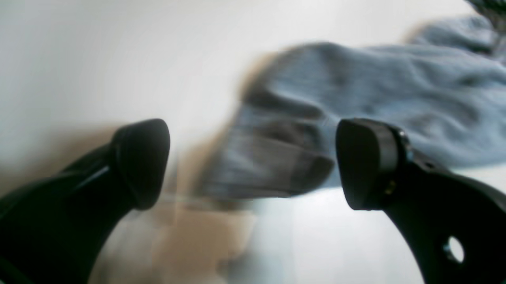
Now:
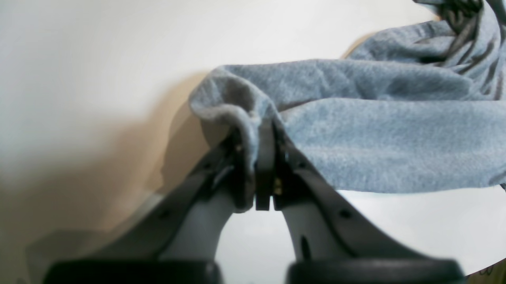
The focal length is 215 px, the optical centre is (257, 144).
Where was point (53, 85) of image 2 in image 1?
[84, 22]
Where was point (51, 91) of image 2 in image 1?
[80, 28]
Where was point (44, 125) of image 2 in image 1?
[69, 63]
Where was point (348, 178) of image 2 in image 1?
hidden
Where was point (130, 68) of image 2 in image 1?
[167, 12]
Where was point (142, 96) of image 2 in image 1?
[177, 43]
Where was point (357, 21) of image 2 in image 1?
out of view
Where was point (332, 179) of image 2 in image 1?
hidden
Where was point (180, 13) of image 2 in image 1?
out of view
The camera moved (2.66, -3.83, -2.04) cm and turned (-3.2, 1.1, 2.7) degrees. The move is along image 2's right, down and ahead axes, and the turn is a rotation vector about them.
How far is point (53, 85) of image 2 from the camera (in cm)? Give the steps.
In image 1: (84, 22)
Lens distortion: small
Corrected for the turn = (84, 22) rotated by (3.2, -1.1, -2.7) degrees = (65, 12)
Parallax in y = 12 − 85 = -73 px
Pixels from centre = 12 − 144 = -132 px
Depth = (focal length × move down − pixels from centre × move ahead) ÷ parallax = (215 × (-3.83) − (-132) × (-2.04)) ÷ (-73) = (-823.45 − 269.28) ÷ (-73) = -1092.73 ÷ (-73) = 15.0 cm
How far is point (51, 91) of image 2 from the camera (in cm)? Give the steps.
In image 1: (80, 28)
Lens distortion: small
Corrected for the turn = (80, 28) rotated by (3.2, -1.1, -2.7) degrees = (61, 19)
Parallax in y = 19 − 91 = -72 px
Pixels from centre = 19 − 144 = -125 px
Depth = (focal length × move down − pixels from centre × move ahead) ÷ parallax = (215 × (-3.83) − (-125) × (-2.04)) ÷ (-72) = (-823.45 − 255) ÷ (-72) = -1078.45 ÷ (-72) = 15.0 cm
